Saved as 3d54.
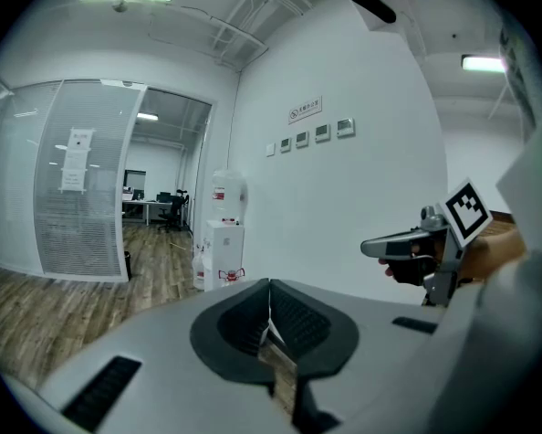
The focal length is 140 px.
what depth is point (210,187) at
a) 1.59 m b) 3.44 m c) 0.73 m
a
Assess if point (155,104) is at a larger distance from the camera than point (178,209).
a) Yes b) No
b
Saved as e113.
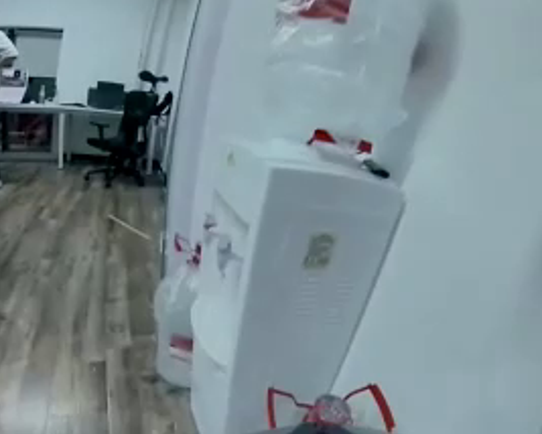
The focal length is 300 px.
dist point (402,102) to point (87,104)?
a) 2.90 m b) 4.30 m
b
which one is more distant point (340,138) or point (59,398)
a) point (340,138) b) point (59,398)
b
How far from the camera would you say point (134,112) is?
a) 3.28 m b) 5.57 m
a
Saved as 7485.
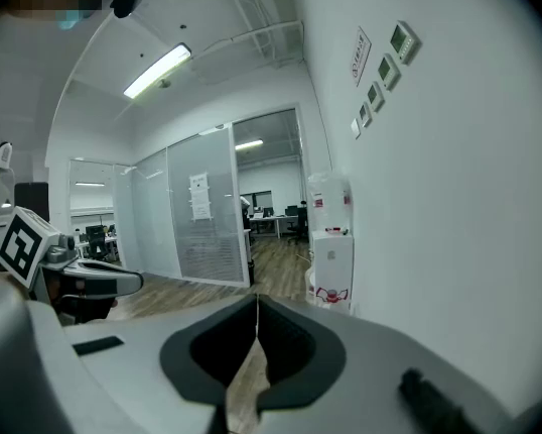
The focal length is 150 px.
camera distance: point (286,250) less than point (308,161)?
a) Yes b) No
b
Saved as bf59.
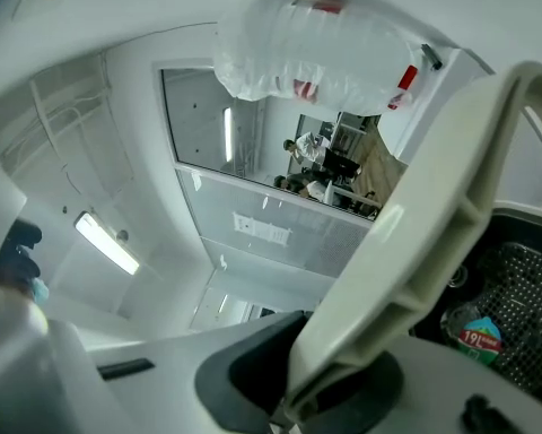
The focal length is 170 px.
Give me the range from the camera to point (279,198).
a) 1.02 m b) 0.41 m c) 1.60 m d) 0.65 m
c
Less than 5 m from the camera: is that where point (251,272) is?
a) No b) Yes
b
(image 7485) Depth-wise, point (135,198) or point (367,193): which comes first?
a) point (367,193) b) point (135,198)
a
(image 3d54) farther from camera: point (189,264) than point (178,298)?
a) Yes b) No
a
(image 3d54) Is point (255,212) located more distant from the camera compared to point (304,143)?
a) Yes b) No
a
